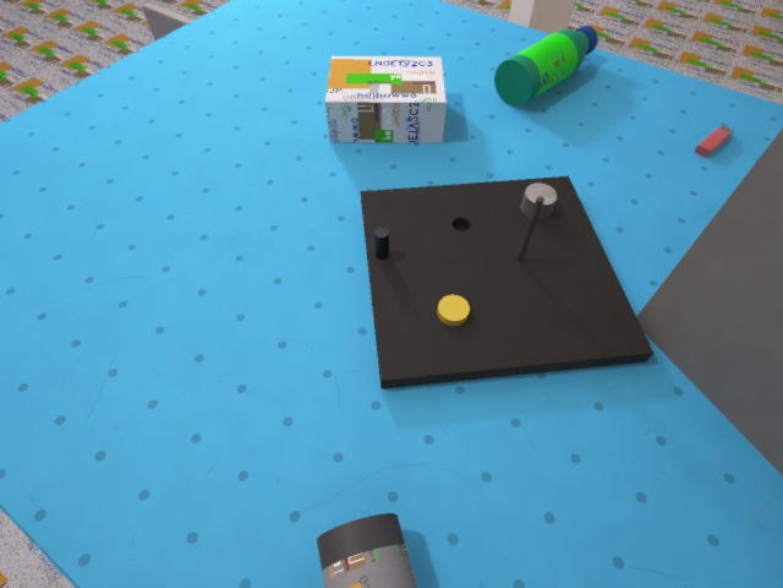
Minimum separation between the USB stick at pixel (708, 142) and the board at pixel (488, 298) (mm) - 146 mm
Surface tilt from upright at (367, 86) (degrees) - 90°
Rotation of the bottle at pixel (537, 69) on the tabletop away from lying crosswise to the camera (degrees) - 43°
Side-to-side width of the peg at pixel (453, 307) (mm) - 22 mm
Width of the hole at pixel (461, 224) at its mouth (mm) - 16 mm
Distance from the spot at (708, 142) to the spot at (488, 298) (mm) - 302 mm
